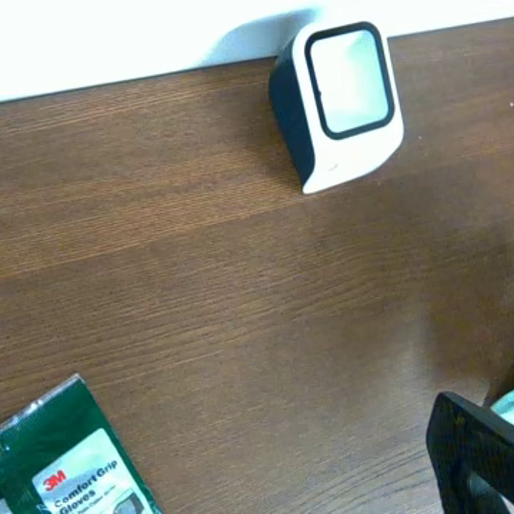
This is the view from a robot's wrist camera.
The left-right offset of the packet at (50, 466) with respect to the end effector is 11cm left.
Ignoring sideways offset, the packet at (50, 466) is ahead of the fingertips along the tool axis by 16cm.
